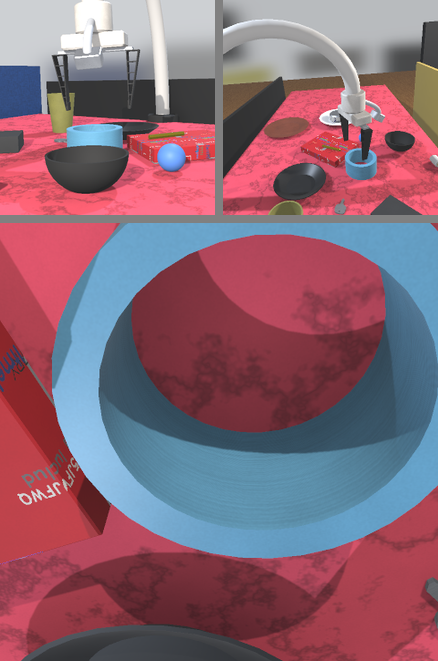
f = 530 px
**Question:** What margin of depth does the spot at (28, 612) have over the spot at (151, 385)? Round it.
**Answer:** about 3 inches

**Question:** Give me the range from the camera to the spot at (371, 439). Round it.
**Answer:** about 6 inches

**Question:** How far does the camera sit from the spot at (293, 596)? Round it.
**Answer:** about 9 inches

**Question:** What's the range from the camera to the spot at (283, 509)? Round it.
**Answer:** about 6 inches

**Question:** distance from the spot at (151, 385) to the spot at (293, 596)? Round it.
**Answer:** about 5 inches

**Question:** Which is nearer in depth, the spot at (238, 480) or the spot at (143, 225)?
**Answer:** the spot at (143, 225)

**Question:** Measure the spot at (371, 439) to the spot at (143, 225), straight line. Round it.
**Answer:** about 3 inches

